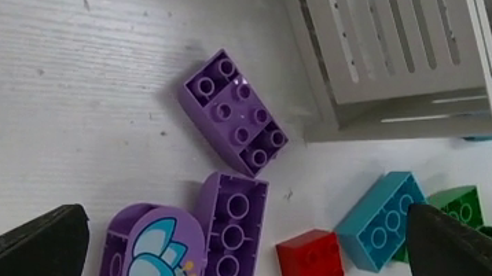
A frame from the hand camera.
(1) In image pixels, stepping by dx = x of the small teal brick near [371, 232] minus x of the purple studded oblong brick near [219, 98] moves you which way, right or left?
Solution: Right
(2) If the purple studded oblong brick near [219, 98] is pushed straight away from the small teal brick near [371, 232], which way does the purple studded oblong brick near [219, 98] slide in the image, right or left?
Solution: Left
